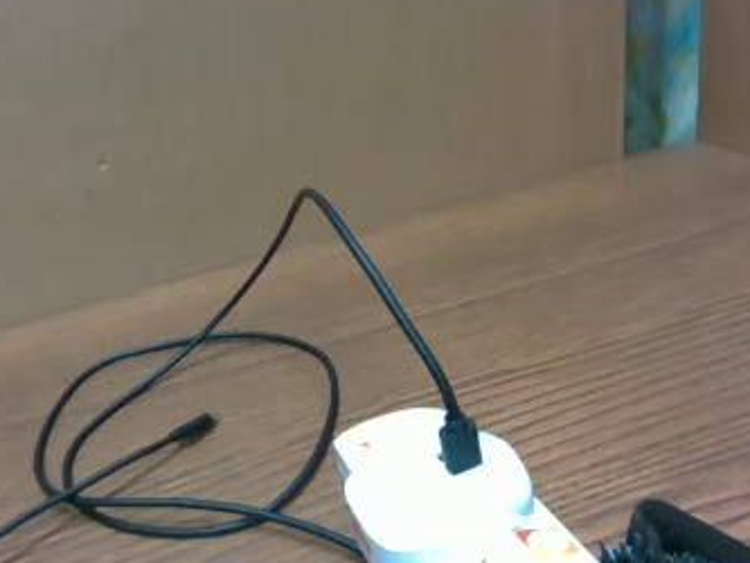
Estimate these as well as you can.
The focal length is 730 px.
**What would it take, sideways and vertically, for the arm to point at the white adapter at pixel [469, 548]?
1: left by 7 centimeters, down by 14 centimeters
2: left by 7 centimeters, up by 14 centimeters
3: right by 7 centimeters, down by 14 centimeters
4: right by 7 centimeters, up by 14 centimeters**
3

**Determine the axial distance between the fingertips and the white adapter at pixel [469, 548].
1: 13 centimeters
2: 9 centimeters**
1

